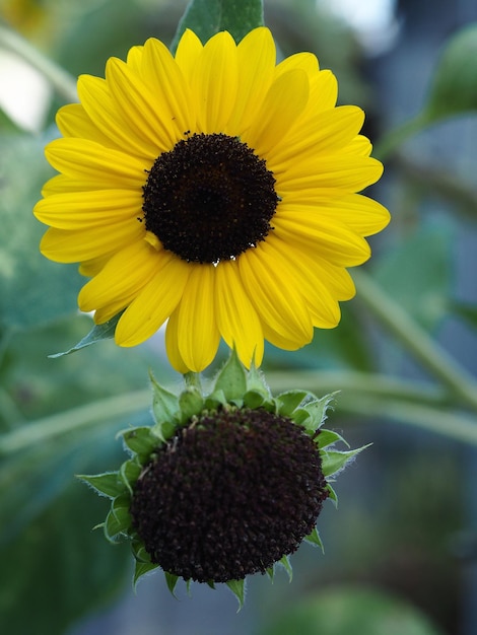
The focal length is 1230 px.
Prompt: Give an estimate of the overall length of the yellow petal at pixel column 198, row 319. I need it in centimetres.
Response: I'd say 3.1 centimetres.

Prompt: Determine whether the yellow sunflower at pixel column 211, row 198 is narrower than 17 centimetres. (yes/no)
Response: Yes

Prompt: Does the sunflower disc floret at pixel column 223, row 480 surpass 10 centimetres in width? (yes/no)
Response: No

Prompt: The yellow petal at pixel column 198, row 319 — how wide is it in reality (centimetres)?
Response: It's about 1.1 centimetres across.

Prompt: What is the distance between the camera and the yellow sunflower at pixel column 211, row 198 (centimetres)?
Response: Somewhere near 37.3 centimetres.

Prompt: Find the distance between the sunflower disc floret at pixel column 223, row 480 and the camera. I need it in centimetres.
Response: The camera is 33.0 centimetres from the sunflower disc floret at pixel column 223, row 480.

